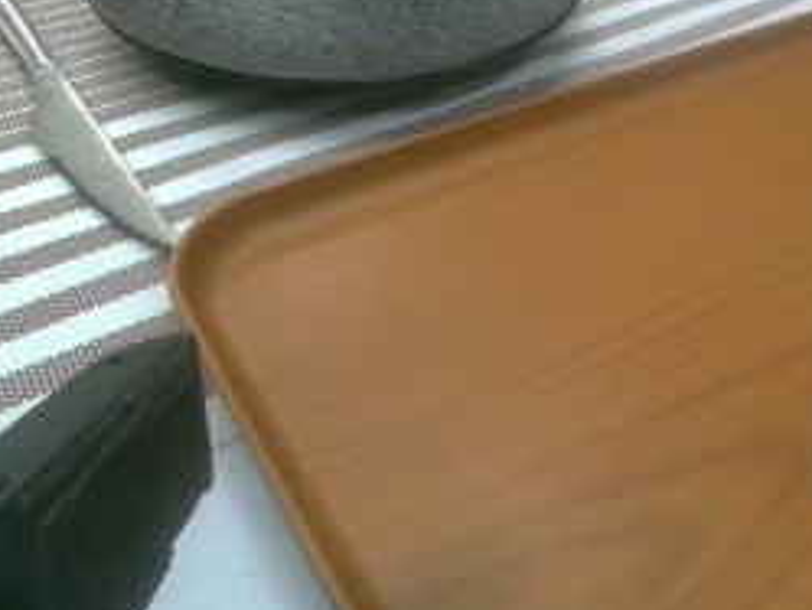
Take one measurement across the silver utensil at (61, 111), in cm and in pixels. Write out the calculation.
True size ≈ 2.1 cm
Endpoints: (33, 132), (81, 98)
Size in the image = √((81 - 33)² + (132 - 98)²) = 59 px
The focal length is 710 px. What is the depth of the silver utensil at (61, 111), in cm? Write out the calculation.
Depth = focal length × true size / size in the image = 710 × 2.1 / 59 = 25.3 cm
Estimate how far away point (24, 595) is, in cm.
5.9
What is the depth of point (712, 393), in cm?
18.2
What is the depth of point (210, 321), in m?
0.187
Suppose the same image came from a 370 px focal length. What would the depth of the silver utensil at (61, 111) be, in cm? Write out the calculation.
Depth = focal length × true size / size in the image = 370 × 2.1 / 59 = 13.2 cm
